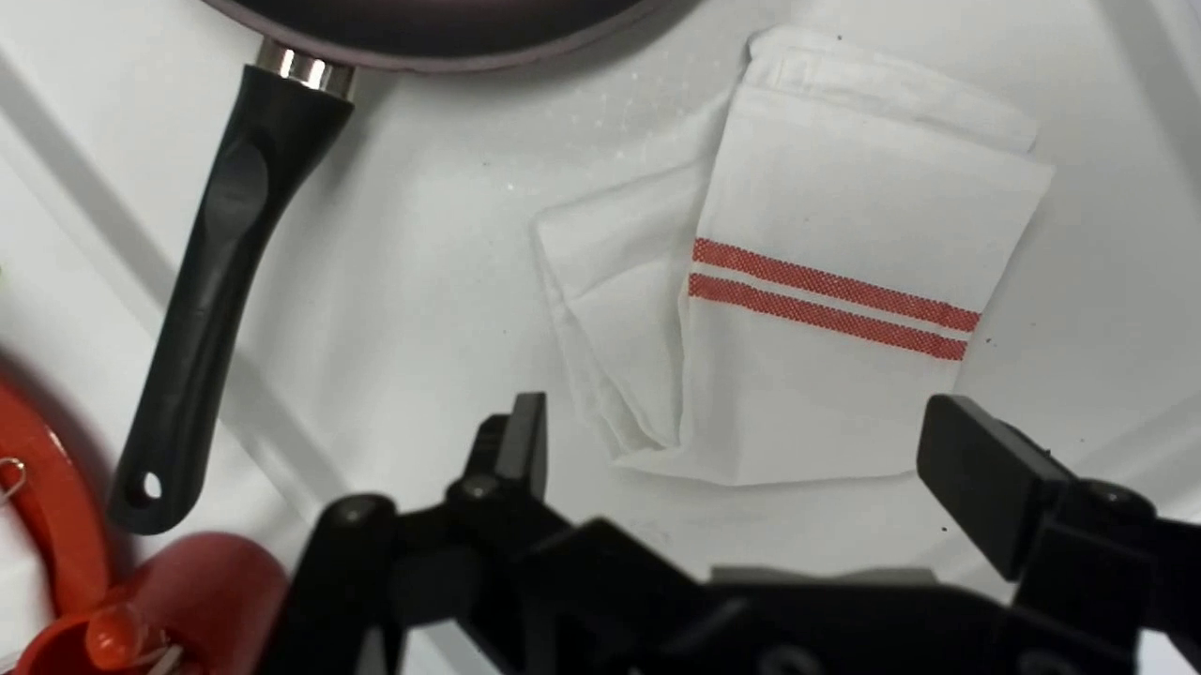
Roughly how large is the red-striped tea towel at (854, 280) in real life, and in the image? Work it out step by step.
True size ~ 16.6 cm
Endpoints: (804, 479), (895, 120)
Apparent size = sqrt((895 - 804)**2 + (479 - 120)**2) = 370 px
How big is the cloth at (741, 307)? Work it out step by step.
True size ~ 20.6 cm
Endpoints: (663, 472), (865, 50)
Apparent size = sqrt((865 - 663)**2 + (472 - 50)**2) = 468 px
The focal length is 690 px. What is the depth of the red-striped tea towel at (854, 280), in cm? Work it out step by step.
Distance = focal length * true size / apparent size = 690 * 16.6 / 370 = 31.0 cm
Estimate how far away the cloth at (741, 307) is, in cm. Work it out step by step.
Distance = focal length * true size / apparent size = 690 * 20.6 / 468 = 30.4 cm
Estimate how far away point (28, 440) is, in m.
0.313
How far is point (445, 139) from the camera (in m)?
0.320
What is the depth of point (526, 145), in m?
0.321
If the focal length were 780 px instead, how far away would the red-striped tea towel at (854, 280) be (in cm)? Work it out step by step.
Distance = focal length * true size / apparent size = 780 * 16.6 / 370 = 35.0 cm
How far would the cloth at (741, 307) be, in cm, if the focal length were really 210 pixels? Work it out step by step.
Distance = focal length * true size / apparent size = 210 * 20.6 / 468 = 9.2 cm
